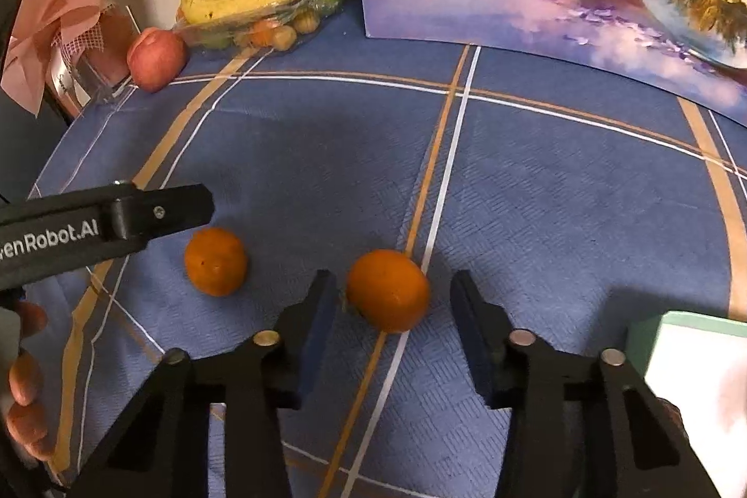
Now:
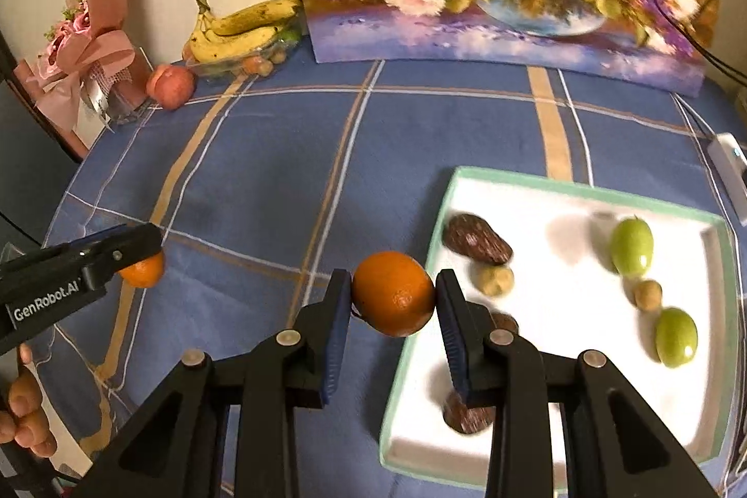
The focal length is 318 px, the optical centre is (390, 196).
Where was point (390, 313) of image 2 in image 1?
moved
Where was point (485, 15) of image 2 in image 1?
[643, 10]
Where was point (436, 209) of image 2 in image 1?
hidden
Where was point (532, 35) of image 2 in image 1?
[694, 55]
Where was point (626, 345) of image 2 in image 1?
out of view
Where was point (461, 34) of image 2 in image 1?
[606, 29]
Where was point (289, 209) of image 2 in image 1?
hidden
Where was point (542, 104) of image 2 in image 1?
[713, 167]
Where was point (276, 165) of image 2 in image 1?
[282, 226]
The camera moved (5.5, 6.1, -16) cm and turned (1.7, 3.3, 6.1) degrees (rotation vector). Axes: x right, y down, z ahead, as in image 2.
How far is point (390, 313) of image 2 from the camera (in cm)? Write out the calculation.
Same point in image 1: it moved, so can't triangulate
Depth by eye ≈ 10.6 cm
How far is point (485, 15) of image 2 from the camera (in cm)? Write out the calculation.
Same point in image 1: (643, 10)
Lens distortion: too large to triangulate
Depth by eye ≈ 32.7 cm
